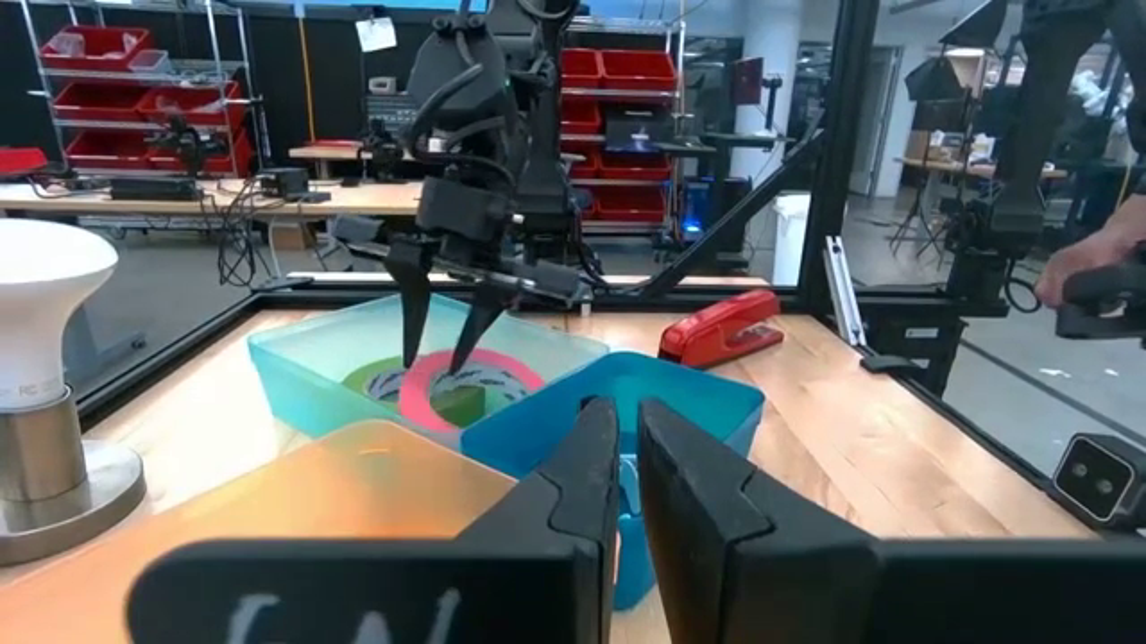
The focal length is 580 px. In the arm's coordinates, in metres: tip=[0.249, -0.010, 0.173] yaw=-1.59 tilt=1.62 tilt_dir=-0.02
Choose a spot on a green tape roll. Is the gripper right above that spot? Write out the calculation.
Green tape roll: pixel (371, 374)
Going straight down, the gripper lands: below the image
Gap right in the image ≈ -0.187 m
Gap up in the image ≈ 0.375 m
Image right, in the arm's axes = (cos(yaw), sin(yaw)) = (cos(-1.59), sin(-1.59)) = (-0.019, -1.000)
Image up, in the arm's axes = (-sin(yaw), cos(yaw)) = (1.000, -0.019)
Move = gap right × image right + gap up × image up = -0.187 × (-0.019, -1.000) + 0.375 × (1.000, -0.019) = (0.379, 0.180) m
Target = tip + move = (0.249, -0.010) + (0.379, 0.180) = (0.628, 0.170) m
Length of the move = √(0.379² + 0.180²) = 0.420 m
Lined up (within 0.02 m)? 0.420 ≥ 0.02, so no
